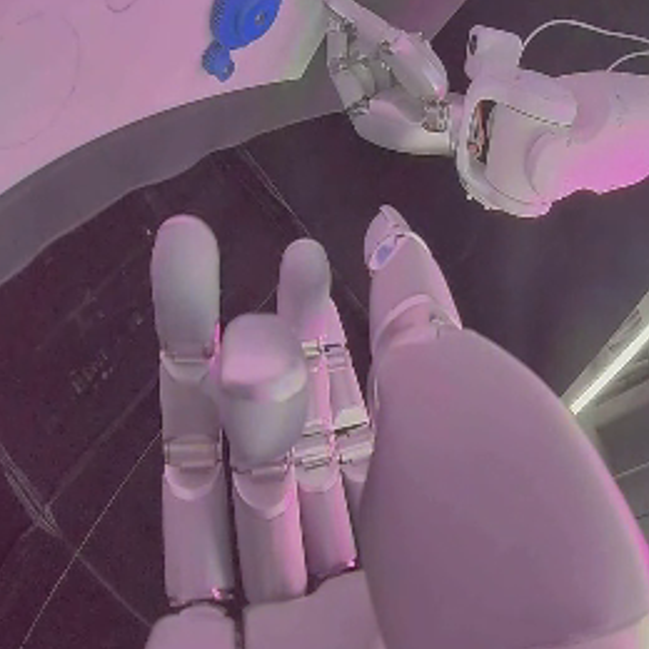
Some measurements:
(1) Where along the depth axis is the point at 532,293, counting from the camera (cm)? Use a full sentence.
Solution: Seen from the camera, the point at 532,293 lies at a depth of 103.9 centimetres.
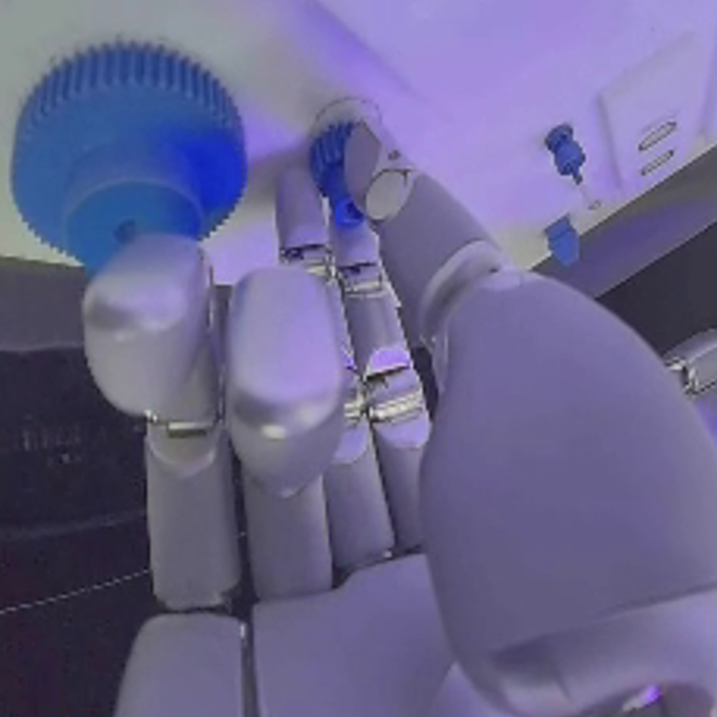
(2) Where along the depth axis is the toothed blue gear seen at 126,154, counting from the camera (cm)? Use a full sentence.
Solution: Seen from the camera, the toothed blue gear seen at 126,154 lies at a depth of 8.5 centimetres.
